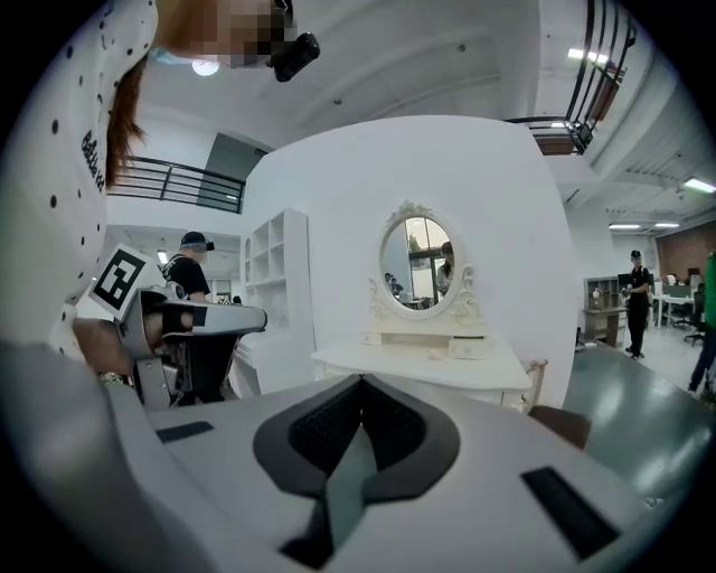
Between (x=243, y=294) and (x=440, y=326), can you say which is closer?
(x=440, y=326)

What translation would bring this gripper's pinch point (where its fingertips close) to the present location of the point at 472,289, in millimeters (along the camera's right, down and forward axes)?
(594, -52, 687)

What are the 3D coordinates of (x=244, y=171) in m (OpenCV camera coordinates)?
(-2.942, -2.968, 3.264)

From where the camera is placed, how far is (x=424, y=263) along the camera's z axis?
97.1 centimetres

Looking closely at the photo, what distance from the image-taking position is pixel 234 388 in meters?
1.610

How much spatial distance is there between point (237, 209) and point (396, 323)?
3.972 metres

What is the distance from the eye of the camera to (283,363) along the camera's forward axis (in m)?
1.256

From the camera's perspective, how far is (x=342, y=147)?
1.329 metres

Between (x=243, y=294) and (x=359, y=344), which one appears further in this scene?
(x=243, y=294)

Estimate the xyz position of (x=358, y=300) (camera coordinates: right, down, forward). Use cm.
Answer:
(-1.7, 8.5, 123.8)

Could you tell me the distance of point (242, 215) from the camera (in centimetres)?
287.7

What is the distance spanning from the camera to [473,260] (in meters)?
0.789

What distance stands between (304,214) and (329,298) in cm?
89.6

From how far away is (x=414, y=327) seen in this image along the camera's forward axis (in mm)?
971

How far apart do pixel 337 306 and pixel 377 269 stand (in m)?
0.484

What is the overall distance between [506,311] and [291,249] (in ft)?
5.283

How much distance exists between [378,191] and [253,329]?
122.9 centimetres

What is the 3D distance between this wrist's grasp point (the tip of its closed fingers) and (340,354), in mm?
854

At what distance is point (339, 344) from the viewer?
107.9 cm

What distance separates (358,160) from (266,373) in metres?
1.860

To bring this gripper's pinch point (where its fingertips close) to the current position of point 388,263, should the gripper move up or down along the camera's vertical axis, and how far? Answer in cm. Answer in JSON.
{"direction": "up", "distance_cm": 22.1}

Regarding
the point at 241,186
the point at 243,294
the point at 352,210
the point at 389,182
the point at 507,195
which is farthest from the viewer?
the point at 241,186

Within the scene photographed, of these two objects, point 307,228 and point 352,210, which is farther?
point 307,228

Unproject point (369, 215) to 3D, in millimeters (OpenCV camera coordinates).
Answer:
(64, -531, 1160)

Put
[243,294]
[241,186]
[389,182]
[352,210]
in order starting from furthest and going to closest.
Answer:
[241,186] → [243,294] → [352,210] → [389,182]

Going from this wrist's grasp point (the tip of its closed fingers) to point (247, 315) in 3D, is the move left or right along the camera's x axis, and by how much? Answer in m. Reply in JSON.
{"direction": "left", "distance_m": 0.113}

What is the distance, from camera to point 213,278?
3.019m
